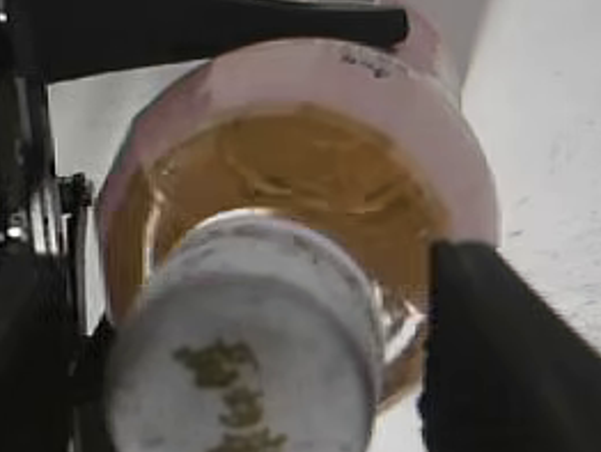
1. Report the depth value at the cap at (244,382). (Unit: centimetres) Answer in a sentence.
The cap at (244,382) appears at a camera distance of 11.8cm.
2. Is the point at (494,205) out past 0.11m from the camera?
Yes.
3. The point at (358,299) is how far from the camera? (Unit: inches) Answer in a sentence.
Seen from the camera, the point at (358,299) lies at a depth of 4.9in.
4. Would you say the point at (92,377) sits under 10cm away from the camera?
No.
